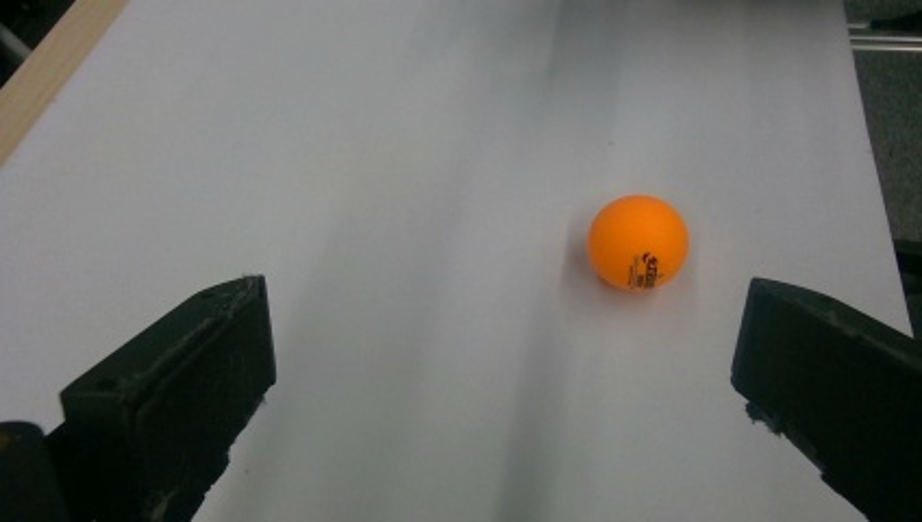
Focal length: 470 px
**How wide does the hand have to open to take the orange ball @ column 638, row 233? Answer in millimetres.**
38 millimetres.

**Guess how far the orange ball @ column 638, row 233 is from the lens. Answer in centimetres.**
18.2 centimetres.

